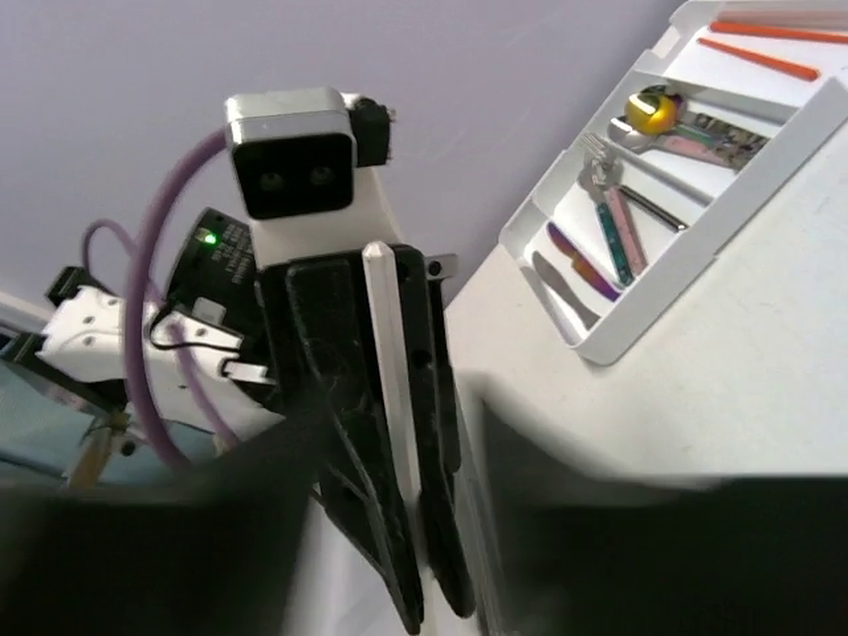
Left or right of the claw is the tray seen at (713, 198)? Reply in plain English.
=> Compared with the jaws, the tray seen at (713, 198) is off to the right.
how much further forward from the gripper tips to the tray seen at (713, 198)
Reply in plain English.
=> Counting only the direction the gripper points, the tray seen at (713, 198) is ahead of the jaw tips by 265mm.
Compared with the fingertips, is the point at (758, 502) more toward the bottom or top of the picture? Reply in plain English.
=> The point at (758, 502) is closer to the bottom edge than the fingertips.
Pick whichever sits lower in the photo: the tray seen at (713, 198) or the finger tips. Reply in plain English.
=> The finger tips are lower in the photo.
